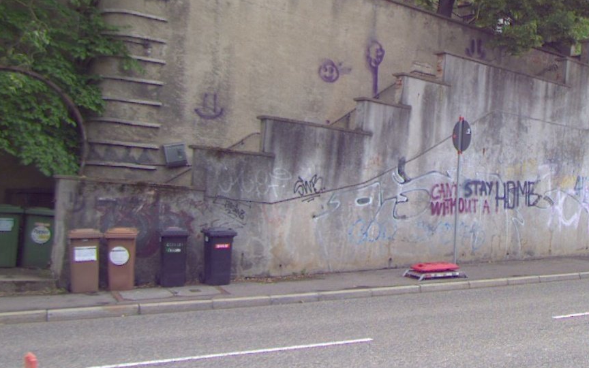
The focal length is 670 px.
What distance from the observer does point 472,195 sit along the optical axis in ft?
48.5

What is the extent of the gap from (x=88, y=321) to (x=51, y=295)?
1.28m

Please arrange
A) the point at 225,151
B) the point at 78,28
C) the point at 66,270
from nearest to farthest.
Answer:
the point at 66,270
the point at 225,151
the point at 78,28

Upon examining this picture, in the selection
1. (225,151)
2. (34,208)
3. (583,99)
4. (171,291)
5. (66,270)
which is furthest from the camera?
(583,99)

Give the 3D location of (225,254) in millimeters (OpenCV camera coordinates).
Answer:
(-1119, 1135, 11476)

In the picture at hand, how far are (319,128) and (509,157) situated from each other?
17.5 ft

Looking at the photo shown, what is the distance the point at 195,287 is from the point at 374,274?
3.24m

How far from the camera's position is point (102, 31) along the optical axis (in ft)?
43.3

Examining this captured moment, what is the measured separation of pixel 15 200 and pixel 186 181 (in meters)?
4.15

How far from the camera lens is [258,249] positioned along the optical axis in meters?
12.2

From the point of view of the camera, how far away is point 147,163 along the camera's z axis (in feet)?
43.7

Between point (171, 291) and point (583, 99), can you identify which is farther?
point (583, 99)

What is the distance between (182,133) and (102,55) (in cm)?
195

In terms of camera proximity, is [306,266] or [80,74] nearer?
[306,266]

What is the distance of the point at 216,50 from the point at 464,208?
6175 millimetres

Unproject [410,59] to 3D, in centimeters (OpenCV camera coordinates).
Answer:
(281, -290, 1611)

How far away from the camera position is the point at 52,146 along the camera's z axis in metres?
12.4

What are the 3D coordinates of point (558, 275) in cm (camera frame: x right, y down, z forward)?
(544, 182, 1318)

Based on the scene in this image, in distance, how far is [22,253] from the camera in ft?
41.6

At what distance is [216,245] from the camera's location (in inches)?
448

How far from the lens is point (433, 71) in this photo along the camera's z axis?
1443cm

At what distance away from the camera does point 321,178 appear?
41.9 feet

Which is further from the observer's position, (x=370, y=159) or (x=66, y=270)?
(x=370, y=159)
